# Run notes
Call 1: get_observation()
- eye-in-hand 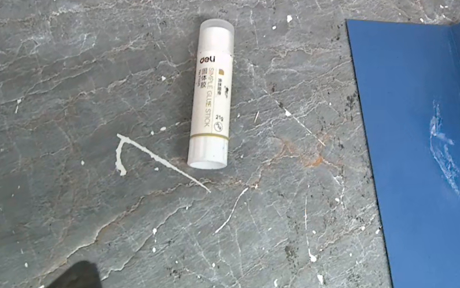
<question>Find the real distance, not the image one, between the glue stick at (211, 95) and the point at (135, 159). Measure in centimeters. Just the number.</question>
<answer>6.3</answer>
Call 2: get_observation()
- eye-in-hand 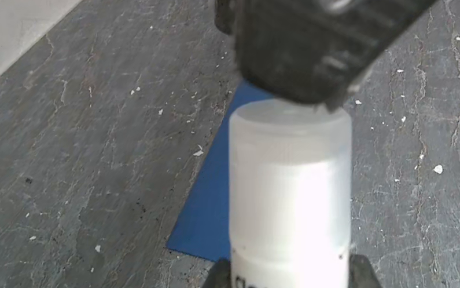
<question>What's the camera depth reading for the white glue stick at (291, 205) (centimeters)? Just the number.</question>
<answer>7.3</answer>
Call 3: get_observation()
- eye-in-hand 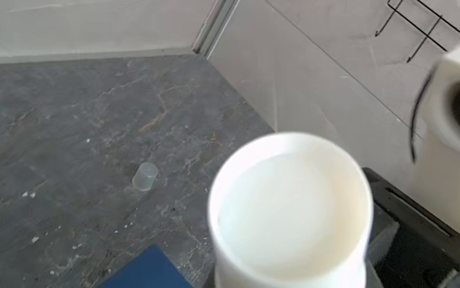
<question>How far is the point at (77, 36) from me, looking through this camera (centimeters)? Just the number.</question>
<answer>69.0</answer>
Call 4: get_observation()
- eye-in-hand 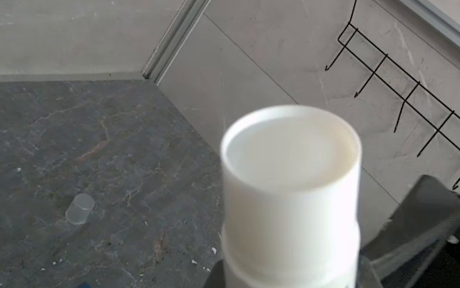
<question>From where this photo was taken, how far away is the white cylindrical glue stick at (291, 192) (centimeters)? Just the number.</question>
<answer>5.6</answer>
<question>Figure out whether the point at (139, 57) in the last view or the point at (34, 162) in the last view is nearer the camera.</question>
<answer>point at (34, 162) in the last view</answer>
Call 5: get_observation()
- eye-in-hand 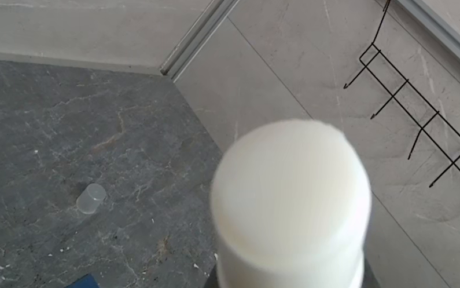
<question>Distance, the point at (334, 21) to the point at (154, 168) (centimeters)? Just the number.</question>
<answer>43.5</answer>
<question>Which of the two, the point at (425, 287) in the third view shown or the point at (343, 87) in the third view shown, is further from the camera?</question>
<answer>point at (343, 87) in the third view shown</answer>
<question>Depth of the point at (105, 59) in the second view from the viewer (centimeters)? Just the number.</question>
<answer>52.7</answer>
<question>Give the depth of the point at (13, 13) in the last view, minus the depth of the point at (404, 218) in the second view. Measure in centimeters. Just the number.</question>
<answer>29.6</answer>
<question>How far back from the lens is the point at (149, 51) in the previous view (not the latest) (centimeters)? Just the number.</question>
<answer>90.4</answer>
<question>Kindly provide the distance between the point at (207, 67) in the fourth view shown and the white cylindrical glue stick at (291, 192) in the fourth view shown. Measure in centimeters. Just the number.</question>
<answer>87.0</answer>
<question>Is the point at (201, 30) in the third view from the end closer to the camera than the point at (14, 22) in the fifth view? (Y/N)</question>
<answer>N.</answer>
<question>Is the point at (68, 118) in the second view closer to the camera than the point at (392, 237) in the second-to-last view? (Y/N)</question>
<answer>N.</answer>
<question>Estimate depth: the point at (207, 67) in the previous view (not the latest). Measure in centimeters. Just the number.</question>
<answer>90.6</answer>
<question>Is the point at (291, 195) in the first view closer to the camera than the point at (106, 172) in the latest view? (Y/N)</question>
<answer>Y.</answer>
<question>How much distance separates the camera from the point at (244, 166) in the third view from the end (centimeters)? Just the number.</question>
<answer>6.3</answer>
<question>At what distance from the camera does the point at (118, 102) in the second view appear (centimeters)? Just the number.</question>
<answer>47.6</answer>
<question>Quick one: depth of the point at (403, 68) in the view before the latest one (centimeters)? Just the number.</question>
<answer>67.8</answer>
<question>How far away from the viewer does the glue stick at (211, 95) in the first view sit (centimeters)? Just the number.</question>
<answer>26.1</answer>
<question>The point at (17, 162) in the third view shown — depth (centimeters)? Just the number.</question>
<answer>50.1</answer>
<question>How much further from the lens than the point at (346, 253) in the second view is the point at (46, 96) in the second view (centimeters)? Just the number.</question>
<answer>43.6</answer>
